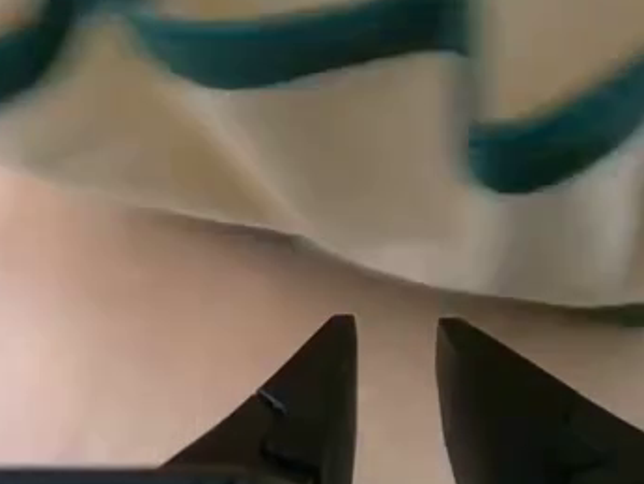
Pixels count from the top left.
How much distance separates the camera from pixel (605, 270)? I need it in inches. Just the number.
3.8
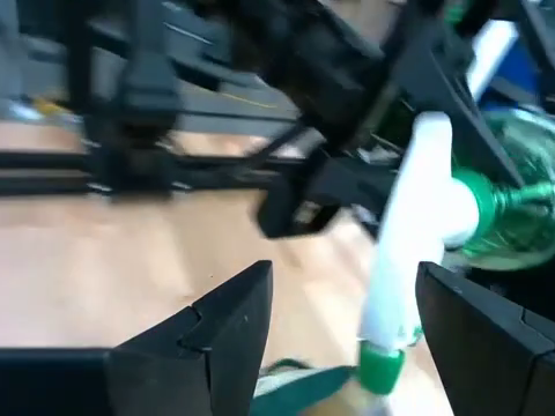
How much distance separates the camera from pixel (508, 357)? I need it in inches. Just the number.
2.4
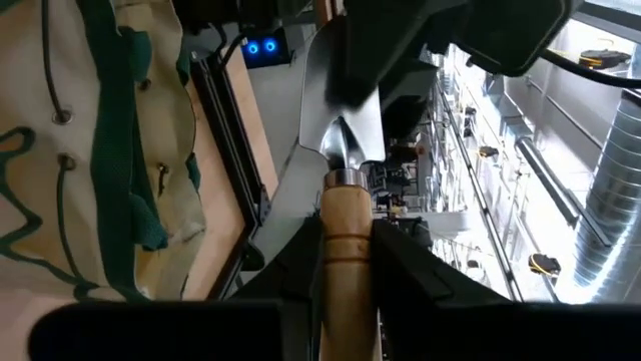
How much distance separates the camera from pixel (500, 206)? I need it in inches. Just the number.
154.0
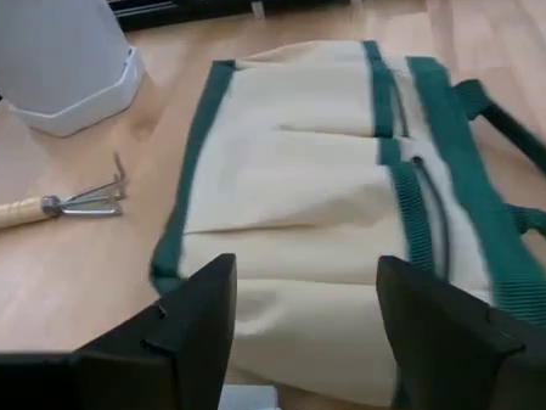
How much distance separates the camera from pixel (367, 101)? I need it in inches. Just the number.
8.0
